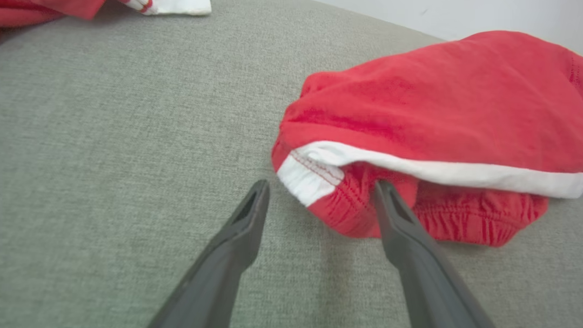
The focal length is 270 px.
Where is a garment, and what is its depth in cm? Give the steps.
Pixel: (456, 118)
Opposite edges: (416, 50), (462, 241)
Apparent span = √((462 − 416)² + (241 − 50)²) = 196 px
Physical span ≈ 9.8 cm
Depth = focal length × physical span ÷ apparent span = 270 × 9.8 ÷ 196 = 13.5 cm
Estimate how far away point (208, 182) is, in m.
0.120
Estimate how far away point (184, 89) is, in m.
0.148
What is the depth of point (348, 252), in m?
0.116
